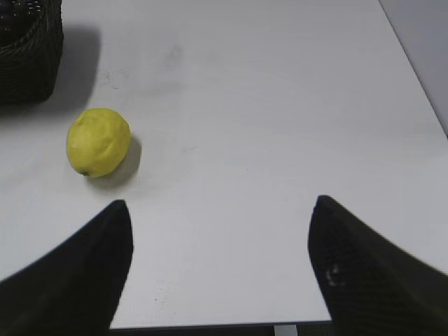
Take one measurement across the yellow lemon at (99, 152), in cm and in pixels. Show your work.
Physical size ≈ 7.8 cm
Opposite edges: (99, 108), (99, 176)
Size in pixels = 176 - 108 = 68 px
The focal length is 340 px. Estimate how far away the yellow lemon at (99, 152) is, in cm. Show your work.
Distance = focal length × physical size / size in pixels = 340 × 7.8 / 68 = 39.0 cm
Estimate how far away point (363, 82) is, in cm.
46.7
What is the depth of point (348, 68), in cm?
48.5
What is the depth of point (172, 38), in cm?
56.1
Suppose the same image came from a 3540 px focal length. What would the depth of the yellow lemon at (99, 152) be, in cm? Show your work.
Distance = focal length × physical size / size in pixels = 3540 × 7.8 / 68 = 406.1 cm
